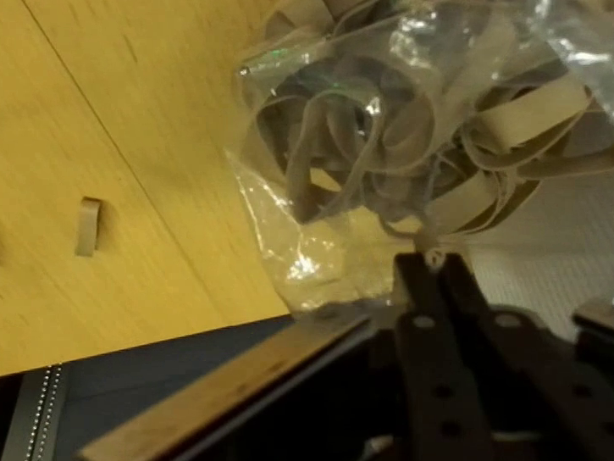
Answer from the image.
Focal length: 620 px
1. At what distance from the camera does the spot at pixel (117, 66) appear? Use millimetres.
354
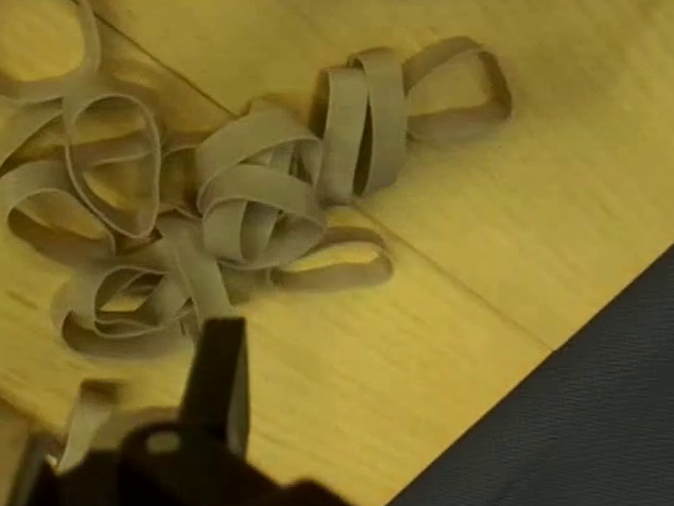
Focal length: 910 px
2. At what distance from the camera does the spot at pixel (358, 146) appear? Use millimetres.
304
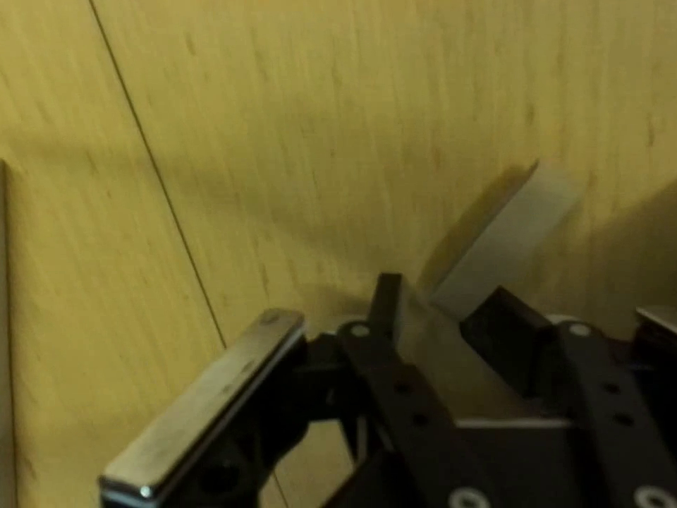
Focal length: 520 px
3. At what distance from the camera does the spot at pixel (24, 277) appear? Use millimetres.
169
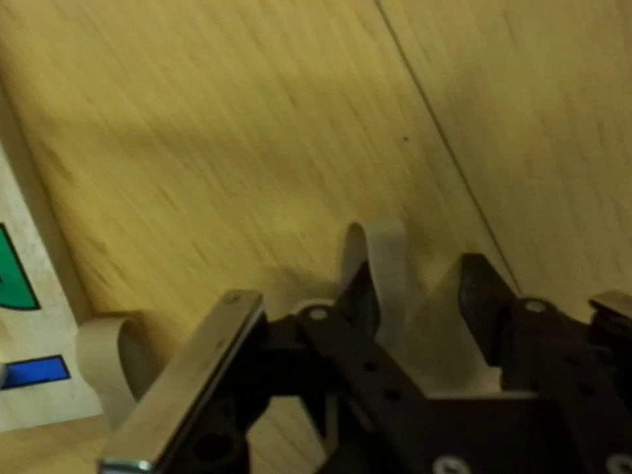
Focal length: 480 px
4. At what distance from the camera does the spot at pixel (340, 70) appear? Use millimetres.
132
